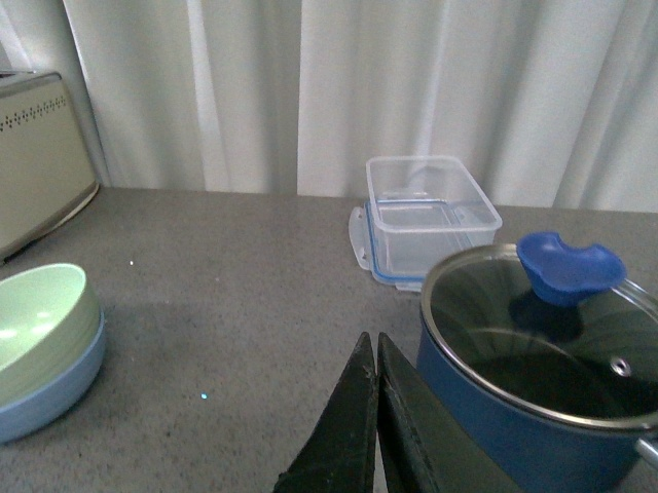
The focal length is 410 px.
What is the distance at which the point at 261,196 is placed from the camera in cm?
64.1

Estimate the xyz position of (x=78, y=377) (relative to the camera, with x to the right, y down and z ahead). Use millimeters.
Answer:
(-176, 88, 284)

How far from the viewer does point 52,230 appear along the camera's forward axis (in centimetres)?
54.5

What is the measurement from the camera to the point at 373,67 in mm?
554

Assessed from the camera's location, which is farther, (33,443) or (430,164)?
(430,164)

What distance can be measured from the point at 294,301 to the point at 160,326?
131 mm

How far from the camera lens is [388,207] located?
600 millimetres

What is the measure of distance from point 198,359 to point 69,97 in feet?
1.466

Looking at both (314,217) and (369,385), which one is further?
(314,217)

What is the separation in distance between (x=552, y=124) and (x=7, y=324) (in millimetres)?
649

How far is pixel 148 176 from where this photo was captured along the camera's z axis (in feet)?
2.151

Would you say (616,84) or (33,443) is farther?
(616,84)

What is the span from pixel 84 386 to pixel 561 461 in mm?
317

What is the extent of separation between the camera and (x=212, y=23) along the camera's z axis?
1.687 ft

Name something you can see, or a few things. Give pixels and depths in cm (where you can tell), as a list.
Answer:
- blue knob [568,267]: 24.7 cm
- glass lid [540,333]

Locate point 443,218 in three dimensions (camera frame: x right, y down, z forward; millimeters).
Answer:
(161, -47, 576)

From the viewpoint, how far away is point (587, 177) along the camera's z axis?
615 mm

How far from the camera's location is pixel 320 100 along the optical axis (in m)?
0.563
